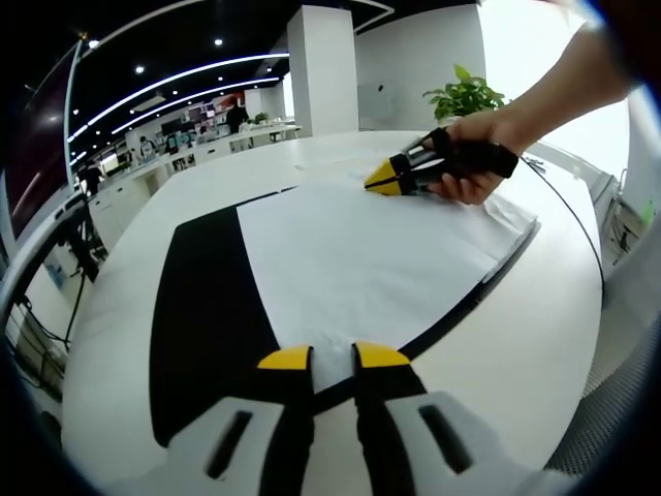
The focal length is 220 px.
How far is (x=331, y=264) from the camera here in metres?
0.187

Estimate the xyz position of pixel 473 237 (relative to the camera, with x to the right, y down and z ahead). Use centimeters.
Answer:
(14.4, -1.1, 18.9)

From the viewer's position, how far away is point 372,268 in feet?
0.579

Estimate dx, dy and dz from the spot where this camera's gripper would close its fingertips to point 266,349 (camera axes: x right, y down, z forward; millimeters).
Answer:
(-46, 8, 10)

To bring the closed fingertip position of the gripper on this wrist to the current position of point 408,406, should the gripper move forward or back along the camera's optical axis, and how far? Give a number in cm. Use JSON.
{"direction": "back", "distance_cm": 6.3}

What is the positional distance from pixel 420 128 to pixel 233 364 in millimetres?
3124

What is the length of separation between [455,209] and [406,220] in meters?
0.076

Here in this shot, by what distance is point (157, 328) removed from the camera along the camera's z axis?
13.4 centimetres

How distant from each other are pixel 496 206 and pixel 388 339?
25.2cm

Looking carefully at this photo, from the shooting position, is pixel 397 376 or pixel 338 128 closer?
pixel 397 376

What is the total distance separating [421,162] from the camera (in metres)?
0.237

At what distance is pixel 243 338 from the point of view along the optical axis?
0.435 ft

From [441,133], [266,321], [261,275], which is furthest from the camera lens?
[441,133]

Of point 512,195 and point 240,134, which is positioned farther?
point 240,134

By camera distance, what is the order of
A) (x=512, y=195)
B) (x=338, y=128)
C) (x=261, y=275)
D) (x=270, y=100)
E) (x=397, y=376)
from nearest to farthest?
(x=397, y=376)
(x=261, y=275)
(x=512, y=195)
(x=338, y=128)
(x=270, y=100)

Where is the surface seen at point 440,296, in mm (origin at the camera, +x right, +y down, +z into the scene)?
(80, 36, 144)

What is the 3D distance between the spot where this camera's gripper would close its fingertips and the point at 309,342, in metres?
0.022

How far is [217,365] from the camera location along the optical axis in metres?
0.114

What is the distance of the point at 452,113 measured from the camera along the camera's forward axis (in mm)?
643

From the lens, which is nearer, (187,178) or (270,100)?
(187,178)

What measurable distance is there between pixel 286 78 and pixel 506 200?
23.591ft

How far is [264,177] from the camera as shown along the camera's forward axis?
439 millimetres

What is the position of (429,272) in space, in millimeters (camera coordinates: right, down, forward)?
(78, 20, 163)

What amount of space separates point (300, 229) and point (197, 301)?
0.131 meters

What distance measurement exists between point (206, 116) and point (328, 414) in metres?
5.358

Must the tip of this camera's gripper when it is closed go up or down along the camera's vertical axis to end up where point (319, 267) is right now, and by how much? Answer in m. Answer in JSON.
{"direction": "up", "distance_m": 0.042}

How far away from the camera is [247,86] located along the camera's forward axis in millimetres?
4881
